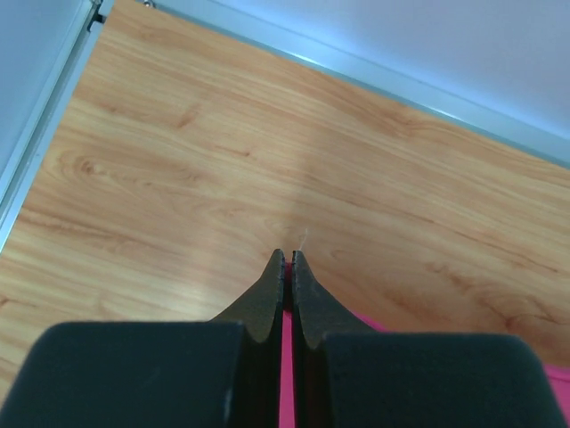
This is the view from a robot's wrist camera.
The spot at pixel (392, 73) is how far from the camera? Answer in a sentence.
The spot at pixel (392, 73) sits 315 mm from the camera.

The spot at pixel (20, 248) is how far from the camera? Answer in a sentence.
The spot at pixel (20, 248) sits 275 mm from the camera.

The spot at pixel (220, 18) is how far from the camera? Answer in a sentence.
The spot at pixel (220, 18) sits 309 mm from the camera.

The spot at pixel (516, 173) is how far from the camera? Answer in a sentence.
The spot at pixel (516, 173) sits 315 mm from the camera.

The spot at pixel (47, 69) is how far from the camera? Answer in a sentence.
The spot at pixel (47, 69) sits 319 mm from the camera.

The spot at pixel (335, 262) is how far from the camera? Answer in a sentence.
The spot at pixel (335, 262) sits 295 mm from the camera.

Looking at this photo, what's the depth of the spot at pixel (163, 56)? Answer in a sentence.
The spot at pixel (163, 56) lies at roughly 300 mm from the camera.

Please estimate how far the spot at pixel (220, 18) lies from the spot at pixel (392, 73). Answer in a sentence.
A straight line from the spot at pixel (220, 18) to the spot at pixel (392, 73) would be 163 mm long.

